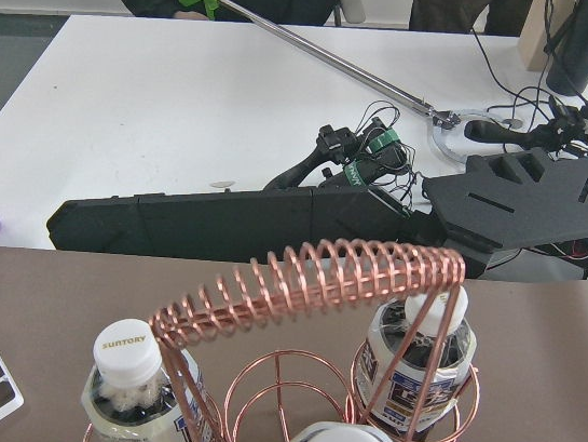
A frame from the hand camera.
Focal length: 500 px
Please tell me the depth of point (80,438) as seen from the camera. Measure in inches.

16.5 in.

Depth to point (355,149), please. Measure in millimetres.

678 mm.

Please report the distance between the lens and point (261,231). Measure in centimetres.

57.5 cm.

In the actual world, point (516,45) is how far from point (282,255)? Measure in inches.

29.4 in.

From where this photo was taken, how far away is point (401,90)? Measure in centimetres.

90.0 cm.

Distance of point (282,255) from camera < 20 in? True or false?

False.

